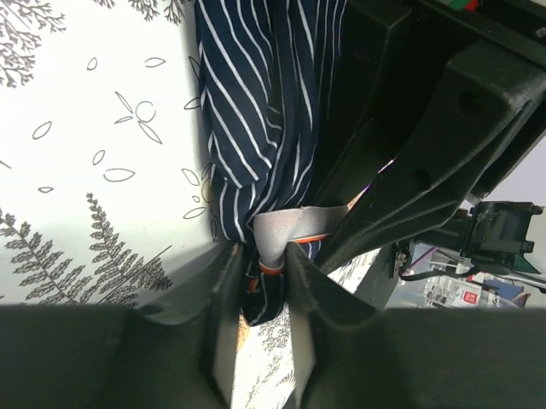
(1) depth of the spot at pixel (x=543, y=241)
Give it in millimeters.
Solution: 369 mm
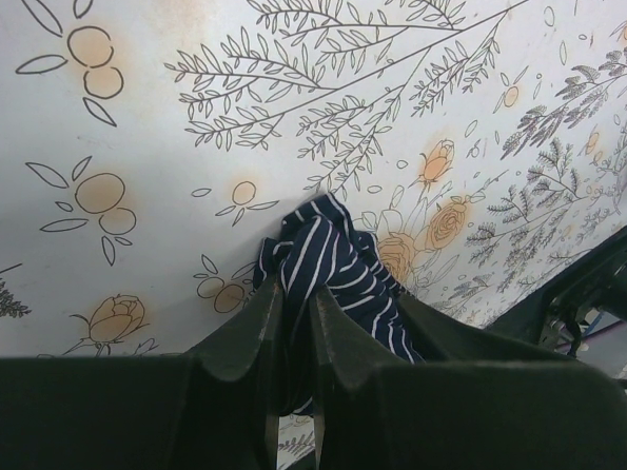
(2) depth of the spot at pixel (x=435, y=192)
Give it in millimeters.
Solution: 190 mm
